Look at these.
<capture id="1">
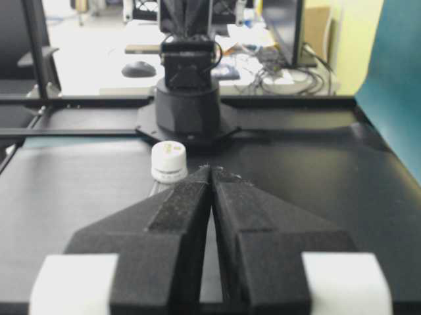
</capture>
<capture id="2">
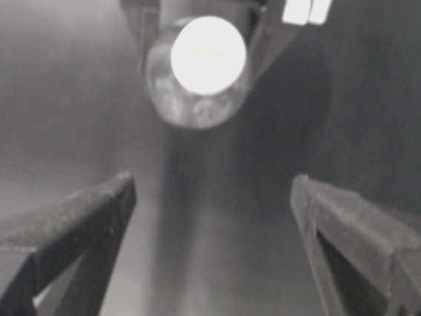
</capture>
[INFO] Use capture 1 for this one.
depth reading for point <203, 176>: 0.139 m.
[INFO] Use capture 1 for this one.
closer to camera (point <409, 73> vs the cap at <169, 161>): The cap at <169, 161>.
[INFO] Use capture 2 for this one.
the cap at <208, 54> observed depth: 0.225 m.
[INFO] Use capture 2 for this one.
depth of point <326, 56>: 0.380 m.
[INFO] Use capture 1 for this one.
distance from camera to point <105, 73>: 1.231 m.
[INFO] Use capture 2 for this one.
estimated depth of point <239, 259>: 0.374 m.
